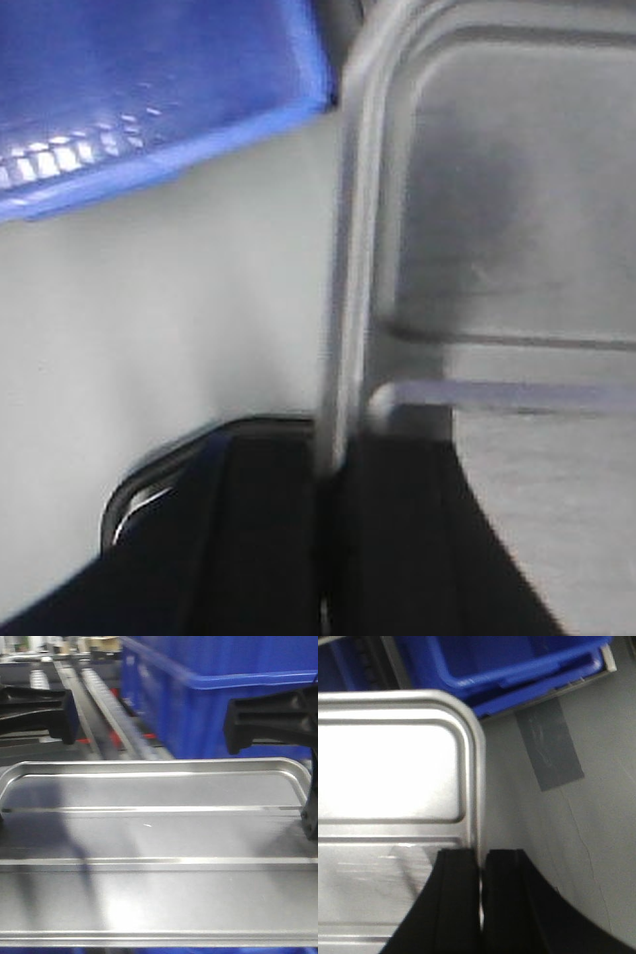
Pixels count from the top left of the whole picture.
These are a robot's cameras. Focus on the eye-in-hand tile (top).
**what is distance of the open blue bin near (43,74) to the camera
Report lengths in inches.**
Approximately 31.5 in

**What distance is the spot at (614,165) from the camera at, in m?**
Approximately 0.136 m

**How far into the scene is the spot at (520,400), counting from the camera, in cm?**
Approximately 13.9 cm

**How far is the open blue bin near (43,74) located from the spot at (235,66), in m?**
Approximately 0.160 m

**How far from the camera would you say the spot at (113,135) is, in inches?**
Approximately 32.7 in

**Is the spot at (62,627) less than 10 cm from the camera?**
Yes

